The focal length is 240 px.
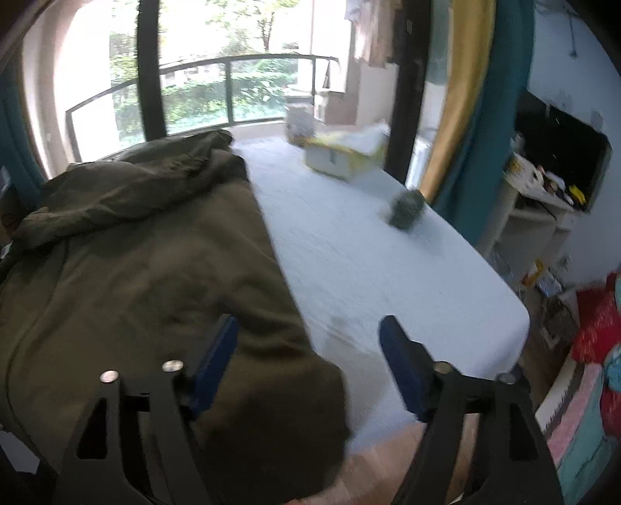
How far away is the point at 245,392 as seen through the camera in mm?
118

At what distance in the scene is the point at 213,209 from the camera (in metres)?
0.259

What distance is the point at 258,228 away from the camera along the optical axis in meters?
0.236

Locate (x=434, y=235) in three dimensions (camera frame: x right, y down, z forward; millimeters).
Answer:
(144, -25, 243)

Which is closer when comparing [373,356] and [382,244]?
[373,356]

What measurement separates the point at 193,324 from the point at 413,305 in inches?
6.67

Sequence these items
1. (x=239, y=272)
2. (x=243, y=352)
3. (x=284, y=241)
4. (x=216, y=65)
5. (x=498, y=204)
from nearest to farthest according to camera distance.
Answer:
(x=243, y=352) → (x=239, y=272) → (x=284, y=241) → (x=498, y=204) → (x=216, y=65)

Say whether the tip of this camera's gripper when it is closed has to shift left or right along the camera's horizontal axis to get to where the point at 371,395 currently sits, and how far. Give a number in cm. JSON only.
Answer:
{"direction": "right", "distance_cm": 3.9}

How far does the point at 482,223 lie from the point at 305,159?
62.0 cm

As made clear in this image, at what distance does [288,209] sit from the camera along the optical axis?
27.1 centimetres

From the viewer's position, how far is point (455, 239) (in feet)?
0.787

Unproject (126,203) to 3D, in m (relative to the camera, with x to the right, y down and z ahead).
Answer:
(-0.232, -0.070, 0.236)

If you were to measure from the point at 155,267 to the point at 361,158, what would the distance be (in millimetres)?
295

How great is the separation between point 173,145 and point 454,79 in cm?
76.1

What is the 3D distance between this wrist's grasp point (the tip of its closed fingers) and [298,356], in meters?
0.028

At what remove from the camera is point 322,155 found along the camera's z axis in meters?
0.317

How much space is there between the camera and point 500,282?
0.191m

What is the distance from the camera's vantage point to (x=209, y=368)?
7.6 cm

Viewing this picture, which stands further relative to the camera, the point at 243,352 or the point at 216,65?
the point at 216,65

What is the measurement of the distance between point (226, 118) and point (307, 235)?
187.4 cm

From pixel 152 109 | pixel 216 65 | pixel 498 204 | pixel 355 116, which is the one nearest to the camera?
pixel 152 109

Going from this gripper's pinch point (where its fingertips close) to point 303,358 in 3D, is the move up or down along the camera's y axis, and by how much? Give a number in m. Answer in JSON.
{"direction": "down", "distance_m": 0.026}

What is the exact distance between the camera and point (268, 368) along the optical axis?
5.19 inches

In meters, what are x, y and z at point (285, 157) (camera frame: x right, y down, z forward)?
(-0.039, -0.181, 0.404)

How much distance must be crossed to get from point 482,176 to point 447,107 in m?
0.236

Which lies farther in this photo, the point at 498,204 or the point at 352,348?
the point at 498,204

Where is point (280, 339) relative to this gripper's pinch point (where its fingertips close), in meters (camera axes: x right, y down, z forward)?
(-0.018, 0.016, 0.019)
